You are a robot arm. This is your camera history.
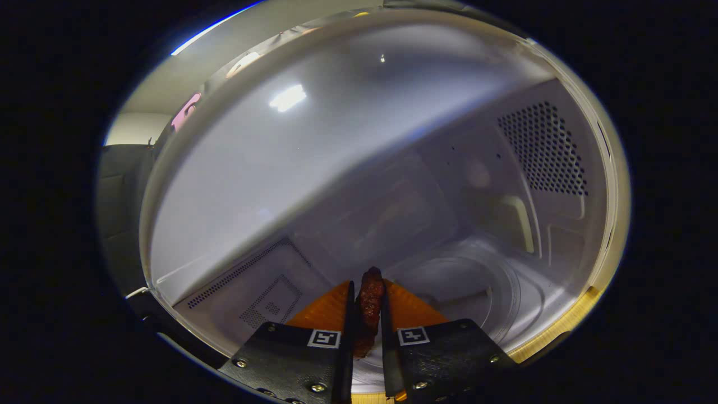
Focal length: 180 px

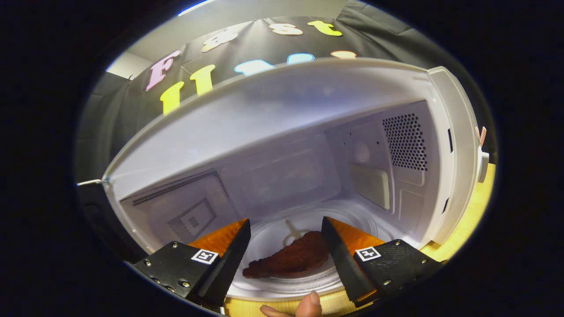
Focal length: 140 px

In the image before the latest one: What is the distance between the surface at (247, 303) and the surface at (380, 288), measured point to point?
Straight-line distance, the surface at (247, 303) to the surface at (380, 288): 13.0 cm.

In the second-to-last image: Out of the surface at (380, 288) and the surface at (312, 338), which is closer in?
Comparing how far the surface at (380, 288) and the surface at (312, 338) are from the camera, the nearer is the surface at (312, 338).

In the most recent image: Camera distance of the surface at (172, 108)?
The camera is separated from the surface at (172, 108) by 42.4 cm.

